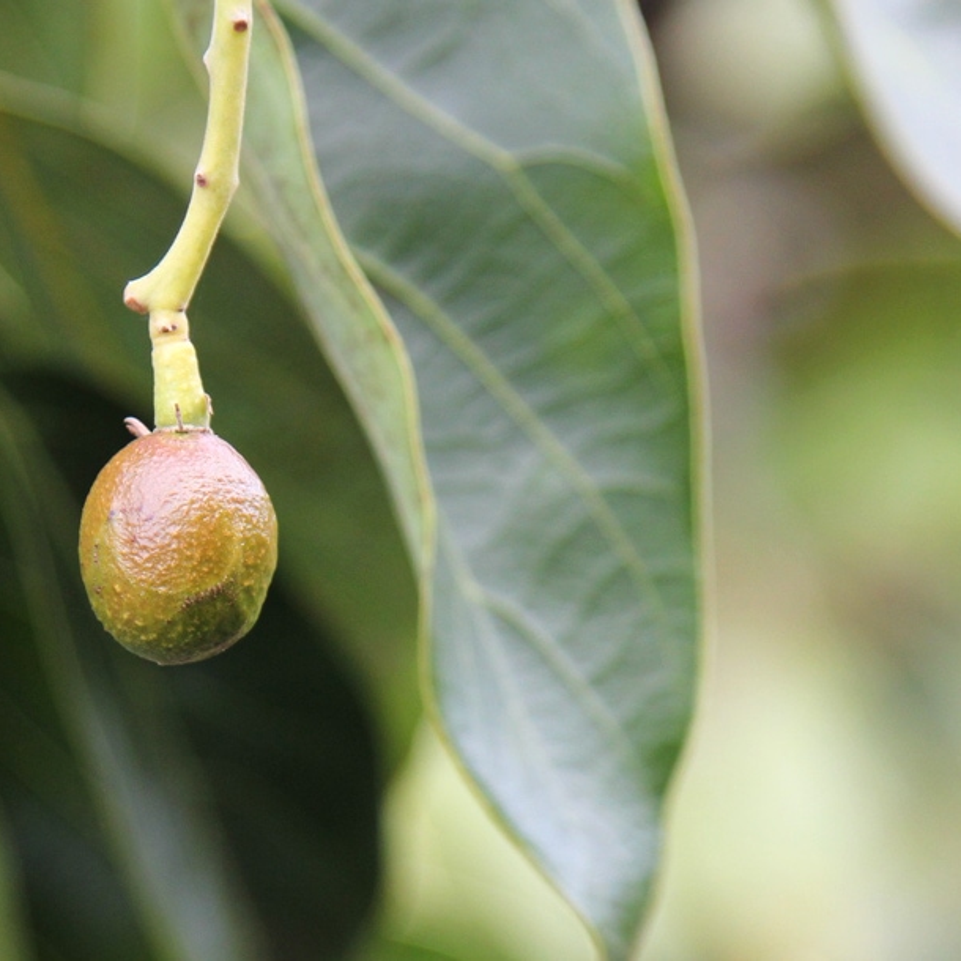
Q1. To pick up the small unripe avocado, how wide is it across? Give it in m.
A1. 0.023 metres

